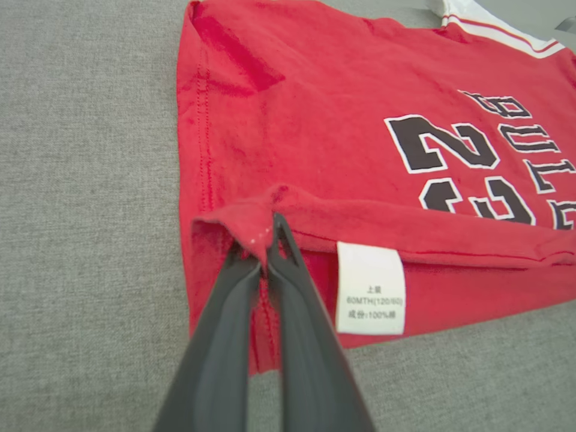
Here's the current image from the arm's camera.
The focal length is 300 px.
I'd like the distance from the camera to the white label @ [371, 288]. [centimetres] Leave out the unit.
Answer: 12
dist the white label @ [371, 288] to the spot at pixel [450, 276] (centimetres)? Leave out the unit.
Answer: 7
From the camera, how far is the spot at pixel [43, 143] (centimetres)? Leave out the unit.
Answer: 13
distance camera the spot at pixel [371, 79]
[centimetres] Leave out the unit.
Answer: 22
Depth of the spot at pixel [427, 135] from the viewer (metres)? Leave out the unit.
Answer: 0.21
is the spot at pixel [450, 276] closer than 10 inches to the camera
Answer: Yes.
